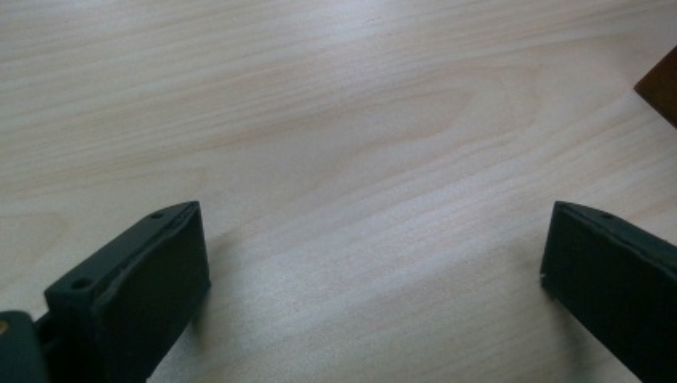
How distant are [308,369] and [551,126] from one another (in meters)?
0.112

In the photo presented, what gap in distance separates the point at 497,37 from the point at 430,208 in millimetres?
86

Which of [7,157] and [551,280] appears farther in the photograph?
[7,157]

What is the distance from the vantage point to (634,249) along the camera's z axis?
0.212 ft

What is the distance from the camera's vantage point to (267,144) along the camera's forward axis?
119 mm

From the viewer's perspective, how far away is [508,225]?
10.5 centimetres

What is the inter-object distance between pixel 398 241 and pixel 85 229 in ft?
0.315

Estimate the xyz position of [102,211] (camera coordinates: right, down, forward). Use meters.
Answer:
(-0.074, 0.006, 0.108)

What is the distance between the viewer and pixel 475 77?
0.434ft

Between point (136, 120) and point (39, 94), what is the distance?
0.139ft

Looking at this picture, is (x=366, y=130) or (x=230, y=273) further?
(x=366, y=130)

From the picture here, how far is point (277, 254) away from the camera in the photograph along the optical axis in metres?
0.102

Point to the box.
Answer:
(661, 83)

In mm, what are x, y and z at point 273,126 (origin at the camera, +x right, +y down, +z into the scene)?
(-23, -23, 122)

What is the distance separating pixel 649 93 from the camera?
0.125 metres

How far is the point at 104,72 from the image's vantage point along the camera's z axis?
0.444 feet

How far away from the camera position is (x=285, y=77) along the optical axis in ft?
0.436
